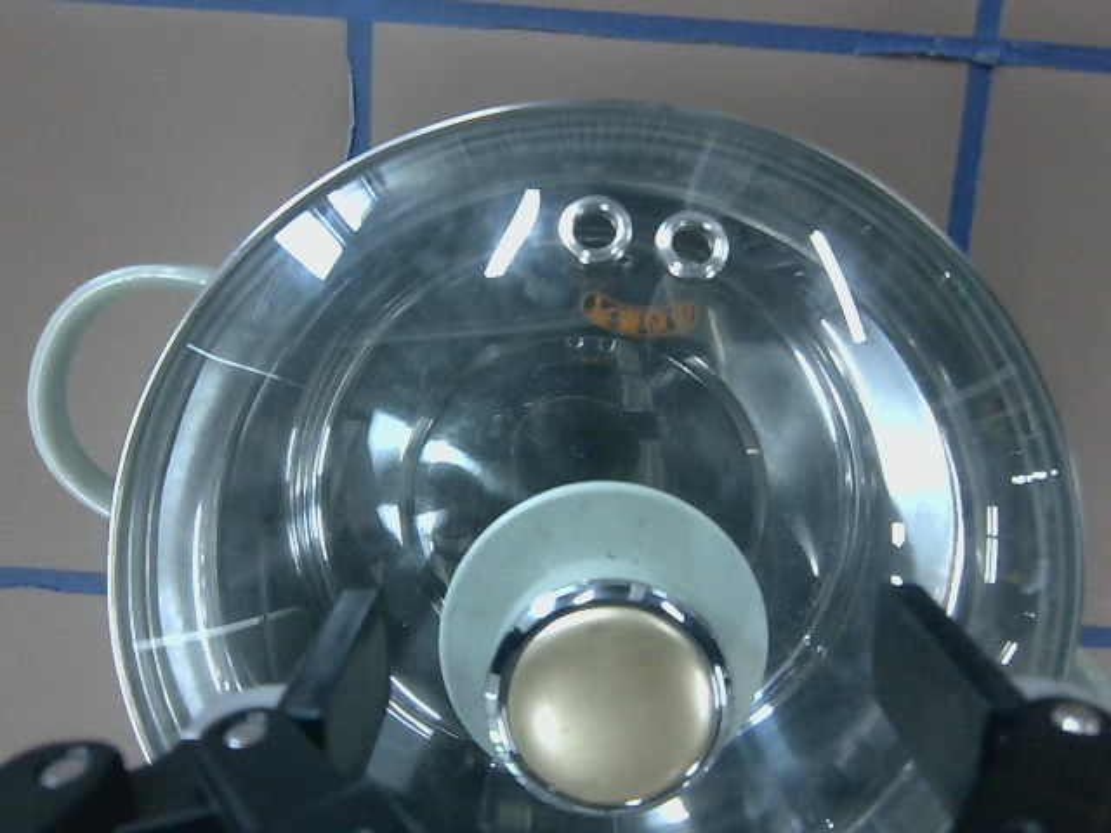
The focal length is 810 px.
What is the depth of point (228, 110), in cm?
31.1
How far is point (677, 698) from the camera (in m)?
0.141
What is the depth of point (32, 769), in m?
0.091
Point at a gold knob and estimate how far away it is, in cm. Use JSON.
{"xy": [608, 696], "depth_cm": 14.1}
